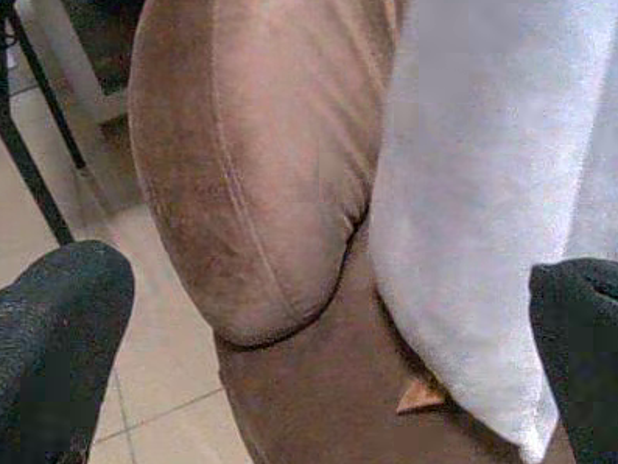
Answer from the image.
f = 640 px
- Which one is more distant from the lens: pixel (195, 430) or pixel (369, 463)?
- pixel (195, 430)
- How much distance separates the camera from pixel (568, 245)?
- about 39.1cm
- Let me know the depth of pixel (575, 22).
- about 35.8cm
